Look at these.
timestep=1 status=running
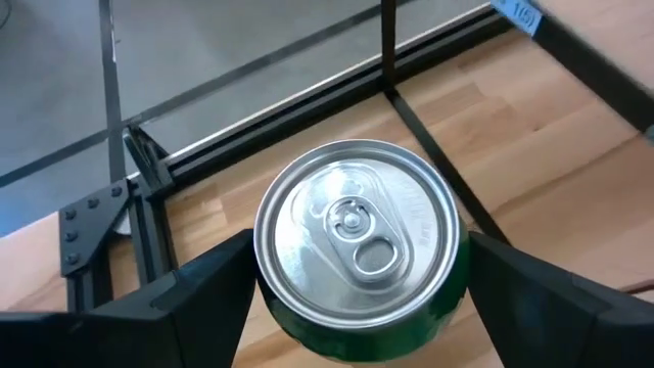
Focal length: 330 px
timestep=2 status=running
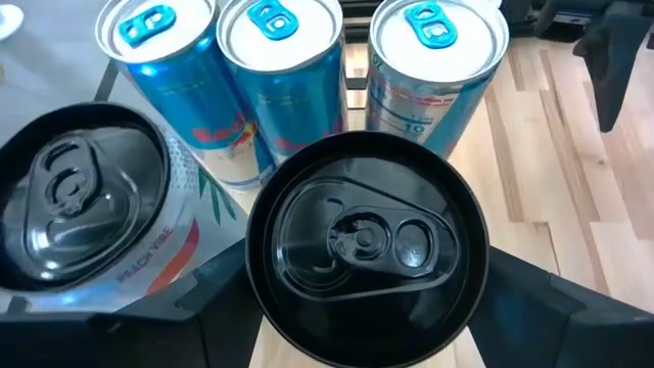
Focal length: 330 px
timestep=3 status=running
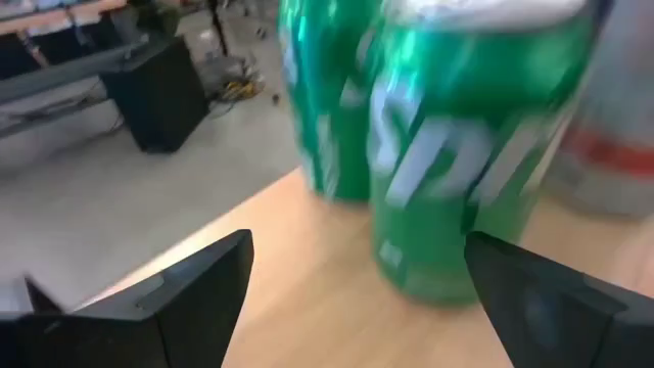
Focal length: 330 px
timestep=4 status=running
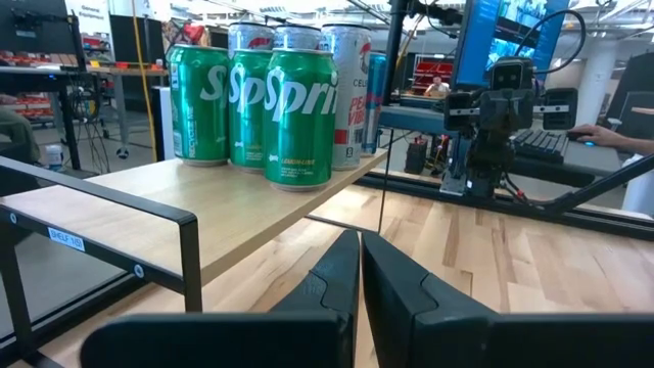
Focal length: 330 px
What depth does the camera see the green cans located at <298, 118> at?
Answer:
0.276 m
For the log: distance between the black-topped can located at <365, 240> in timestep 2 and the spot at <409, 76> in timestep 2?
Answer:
0.069 m
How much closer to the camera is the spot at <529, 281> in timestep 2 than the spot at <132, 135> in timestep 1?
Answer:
0.202 m
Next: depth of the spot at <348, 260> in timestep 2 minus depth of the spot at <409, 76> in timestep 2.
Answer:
-0.040 m
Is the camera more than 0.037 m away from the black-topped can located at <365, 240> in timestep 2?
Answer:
yes
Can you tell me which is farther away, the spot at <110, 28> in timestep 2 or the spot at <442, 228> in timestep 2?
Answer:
the spot at <110, 28> in timestep 2
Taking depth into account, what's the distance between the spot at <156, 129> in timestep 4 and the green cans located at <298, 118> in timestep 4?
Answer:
2.616 m
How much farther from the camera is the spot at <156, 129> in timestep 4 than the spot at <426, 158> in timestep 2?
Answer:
2.425 m
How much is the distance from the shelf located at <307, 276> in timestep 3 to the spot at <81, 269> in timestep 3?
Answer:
1.758 m
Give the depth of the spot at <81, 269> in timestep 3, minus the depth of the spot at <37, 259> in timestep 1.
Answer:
1.215 m
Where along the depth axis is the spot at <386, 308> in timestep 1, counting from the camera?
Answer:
0.081 m
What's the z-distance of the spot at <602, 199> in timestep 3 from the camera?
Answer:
0.173 m
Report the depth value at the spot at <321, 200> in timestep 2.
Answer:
0.089 m
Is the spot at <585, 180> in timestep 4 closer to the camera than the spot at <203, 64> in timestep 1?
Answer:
yes
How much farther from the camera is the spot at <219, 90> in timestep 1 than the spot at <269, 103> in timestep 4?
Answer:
1.217 m
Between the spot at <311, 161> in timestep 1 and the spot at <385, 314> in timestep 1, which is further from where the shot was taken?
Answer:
the spot at <311, 161> in timestep 1
